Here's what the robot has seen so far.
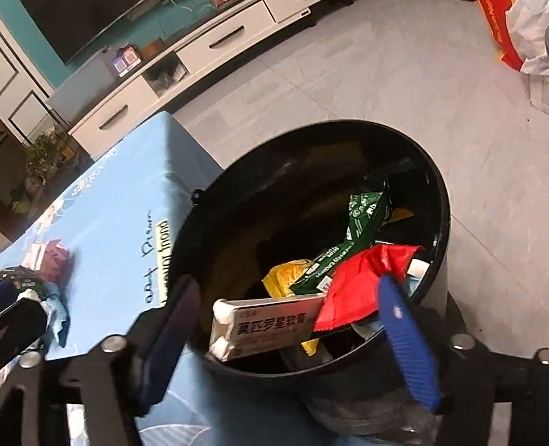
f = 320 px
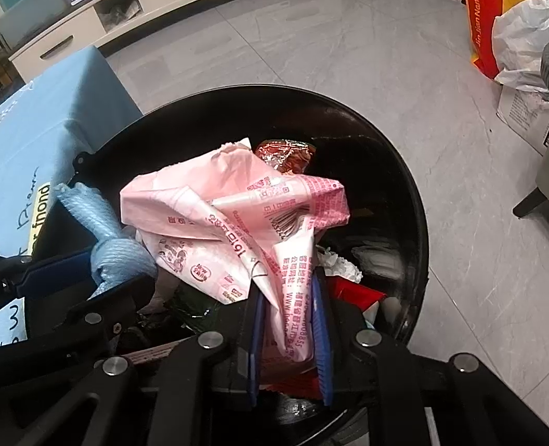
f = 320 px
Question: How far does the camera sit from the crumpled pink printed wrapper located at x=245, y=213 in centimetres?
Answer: 12.8 cm

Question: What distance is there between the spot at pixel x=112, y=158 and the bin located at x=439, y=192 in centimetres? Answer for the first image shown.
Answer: 57.8 cm

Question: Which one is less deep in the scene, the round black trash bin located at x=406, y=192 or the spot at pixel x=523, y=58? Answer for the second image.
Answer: the round black trash bin located at x=406, y=192

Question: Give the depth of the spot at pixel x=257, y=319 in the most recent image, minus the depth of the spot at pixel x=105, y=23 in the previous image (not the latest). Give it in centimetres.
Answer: -144.1 cm

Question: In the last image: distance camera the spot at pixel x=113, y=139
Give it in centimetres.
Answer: 20.2 cm

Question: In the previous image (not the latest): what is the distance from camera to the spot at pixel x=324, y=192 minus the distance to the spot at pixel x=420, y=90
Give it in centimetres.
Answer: -58.0 cm

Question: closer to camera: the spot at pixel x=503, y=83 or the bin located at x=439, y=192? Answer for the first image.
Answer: the bin located at x=439, y=192

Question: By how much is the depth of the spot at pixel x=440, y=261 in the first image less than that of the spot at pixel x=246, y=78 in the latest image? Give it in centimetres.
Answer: 84.0 cm

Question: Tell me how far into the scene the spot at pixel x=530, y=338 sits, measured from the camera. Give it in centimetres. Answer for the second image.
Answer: 40.4 cm

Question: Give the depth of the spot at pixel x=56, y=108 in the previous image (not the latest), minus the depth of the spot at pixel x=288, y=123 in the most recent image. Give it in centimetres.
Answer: 138.3 cm

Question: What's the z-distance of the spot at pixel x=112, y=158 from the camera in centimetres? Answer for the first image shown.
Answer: 56.0 cm

